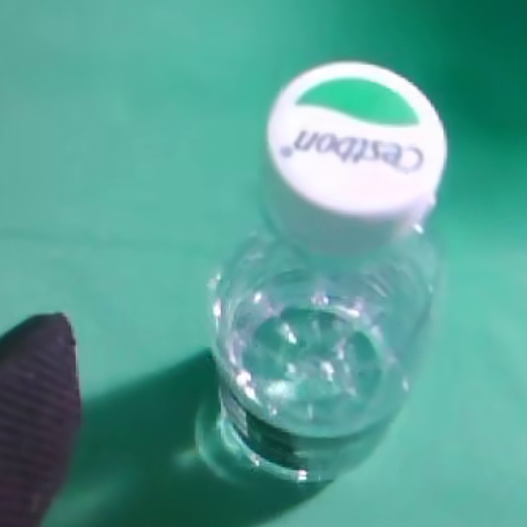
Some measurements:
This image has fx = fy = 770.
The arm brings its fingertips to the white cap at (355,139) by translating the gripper 3 mm left, 32 mm up and 19 mm forward.
